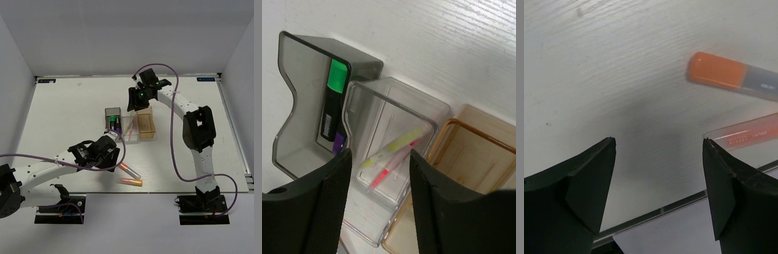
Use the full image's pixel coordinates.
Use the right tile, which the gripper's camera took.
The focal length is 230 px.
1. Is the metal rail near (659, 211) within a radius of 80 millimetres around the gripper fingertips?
No
